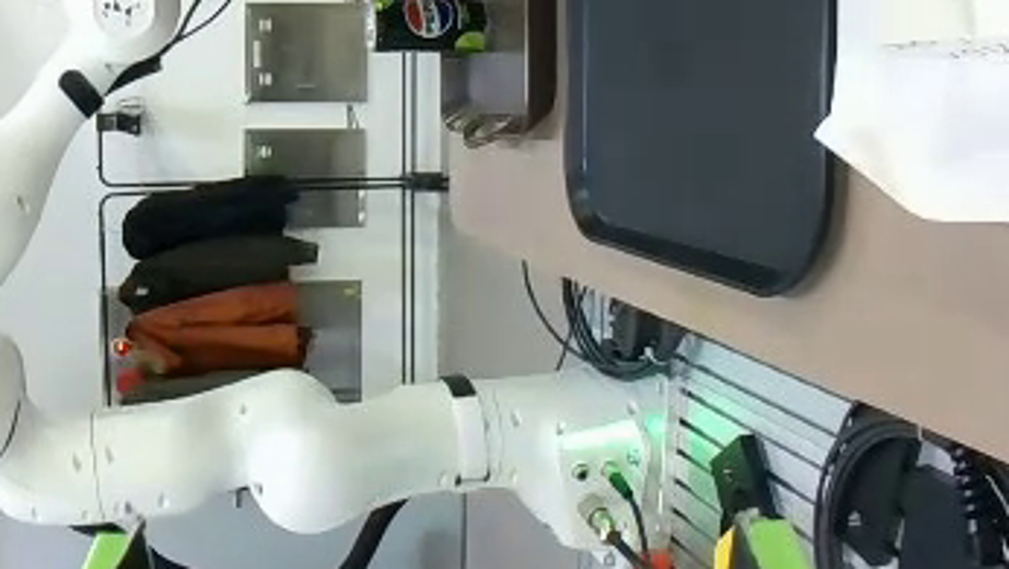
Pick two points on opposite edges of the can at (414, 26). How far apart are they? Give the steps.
Actual size ≈ 11.3 cm
Edges: (371, 26), (488, 26)
Size in the image = 488 - 371 = 117 px
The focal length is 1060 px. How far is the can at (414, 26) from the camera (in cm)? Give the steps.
Depth = focal length · actual size / size in the image = 1060 · 11.3 / 117 = 102.4 cm
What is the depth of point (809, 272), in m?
0.508
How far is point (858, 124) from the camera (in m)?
0.406
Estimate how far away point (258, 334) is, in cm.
412.5
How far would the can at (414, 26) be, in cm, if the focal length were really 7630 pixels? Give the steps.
Depth = focal length · actual size / size in the image = 7630 · 11.3 / 117 = 736.9 cm
